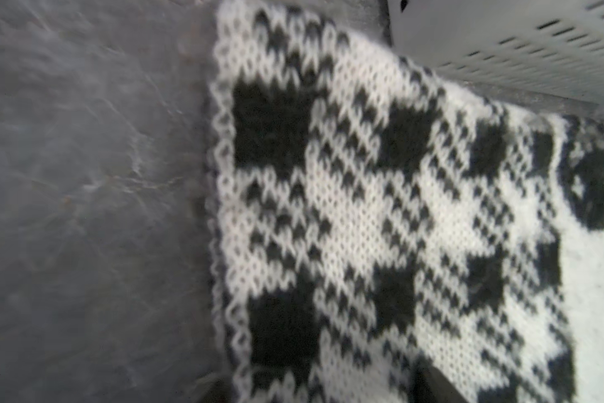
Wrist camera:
Sideways distance, fingertips to the black-and-white patterned cloth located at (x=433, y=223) (cm)?
3.7 centimeters right
Tell me the along-axis distance from the gripper's tips to the black-and-white patterned cloth. Answer in cm.
2.4 centimeters
